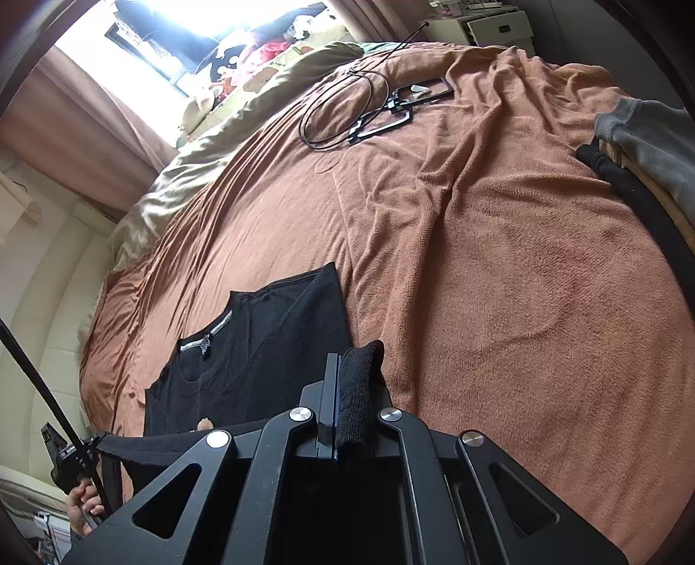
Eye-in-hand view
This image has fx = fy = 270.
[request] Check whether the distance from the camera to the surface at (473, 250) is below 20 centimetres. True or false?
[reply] false
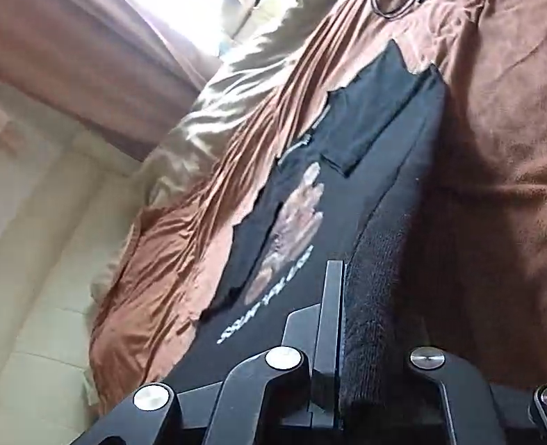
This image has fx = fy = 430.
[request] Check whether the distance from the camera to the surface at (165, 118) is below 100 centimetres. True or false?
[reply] false
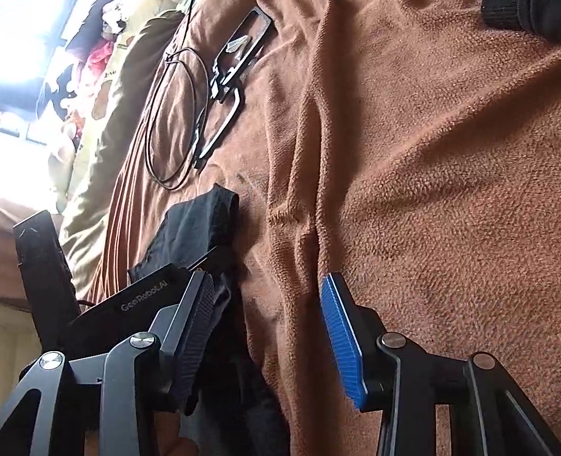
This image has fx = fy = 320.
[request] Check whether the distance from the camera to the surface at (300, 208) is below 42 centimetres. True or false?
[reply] true
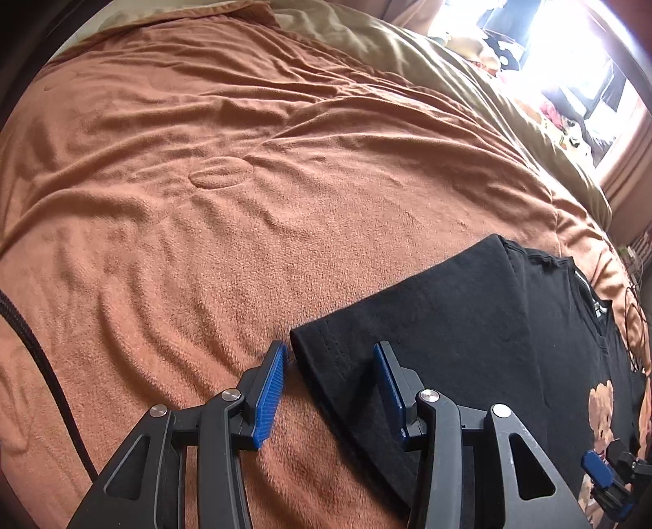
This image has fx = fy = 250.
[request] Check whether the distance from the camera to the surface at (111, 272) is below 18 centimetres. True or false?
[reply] true
